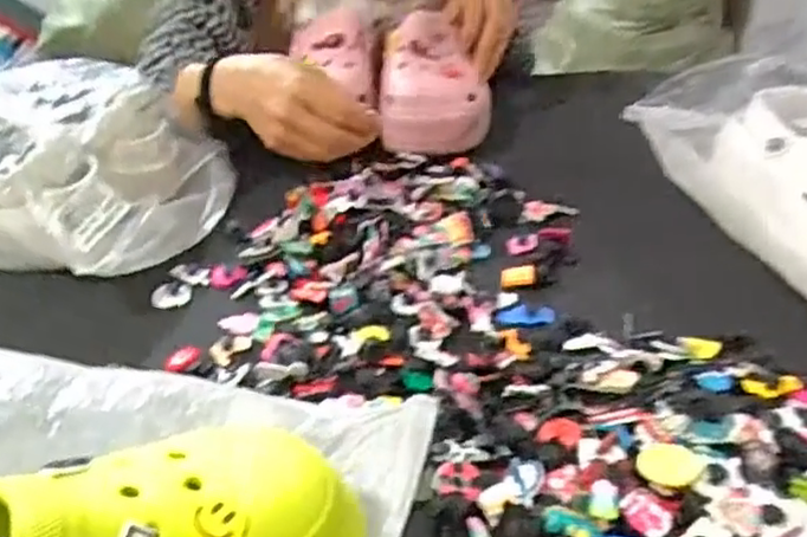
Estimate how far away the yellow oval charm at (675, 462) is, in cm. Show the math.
Opposite edges: (635, 458), (705, 470)
True span ≈ 3.8 cm
Span in the image = √((705 − 635)² + (470 − 458)²) = 71 px
Focal length ≈ 780 px
Distance from the camera = focal length × true span / span in the image = 780 × 3.8 / 71 = 41.7 cm
